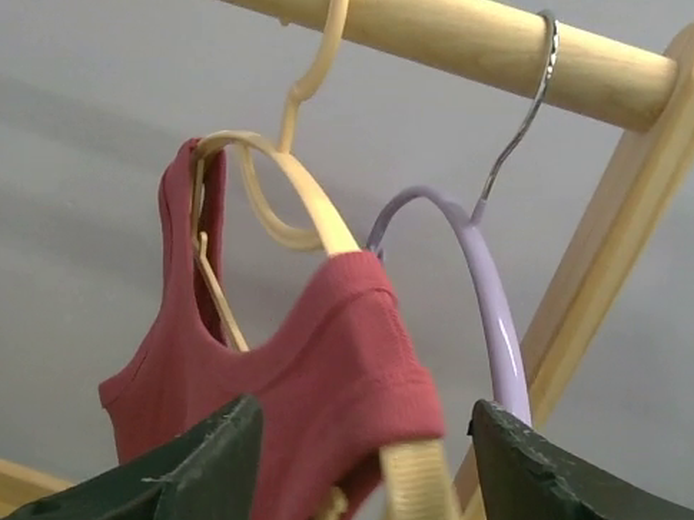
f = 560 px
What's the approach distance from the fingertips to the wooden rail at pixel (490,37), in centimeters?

The wooden rail at pixel (490,37) is 13.6 centimeters ahead.

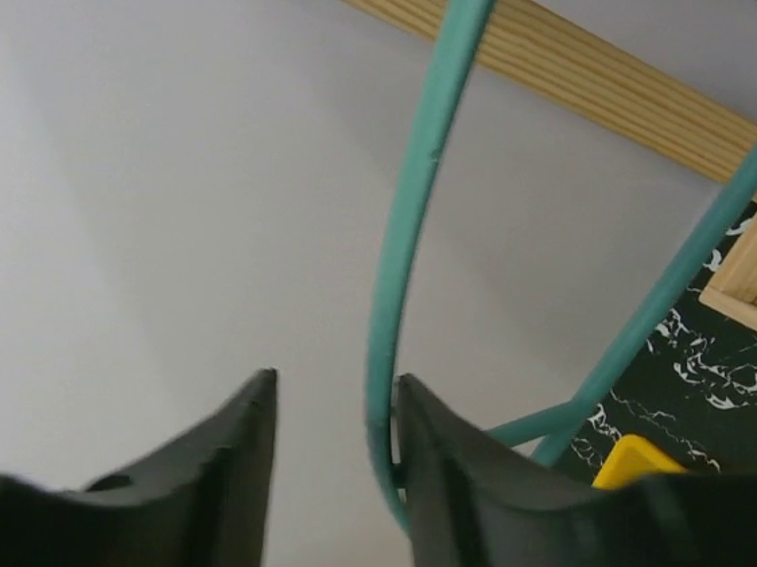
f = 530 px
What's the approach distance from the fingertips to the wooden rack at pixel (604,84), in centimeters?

The wooden rack at pixel (604,84) is 27.9 centimeters ahead.

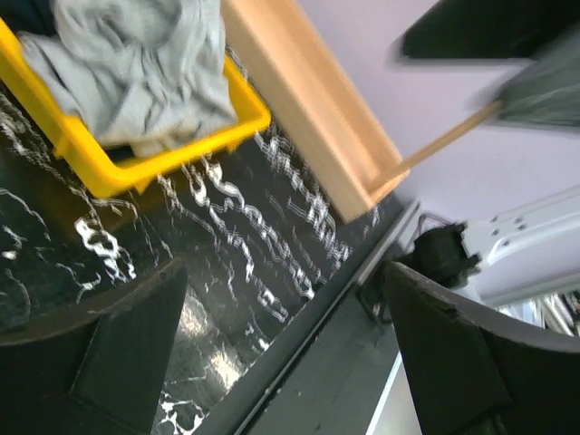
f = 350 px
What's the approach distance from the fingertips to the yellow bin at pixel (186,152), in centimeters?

The yellow bin at pixel (186,152) is 18.5 centimeters ahead.

